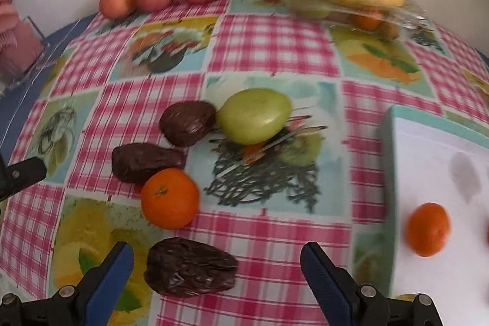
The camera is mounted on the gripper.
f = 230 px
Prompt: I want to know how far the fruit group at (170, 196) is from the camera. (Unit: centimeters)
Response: 12.3

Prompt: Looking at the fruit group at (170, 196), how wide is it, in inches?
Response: 1.4

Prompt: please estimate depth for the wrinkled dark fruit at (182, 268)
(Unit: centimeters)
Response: 10.9

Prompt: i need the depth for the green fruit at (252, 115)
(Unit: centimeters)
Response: 12.8

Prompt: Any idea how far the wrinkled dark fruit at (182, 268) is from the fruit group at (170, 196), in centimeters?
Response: 3.9

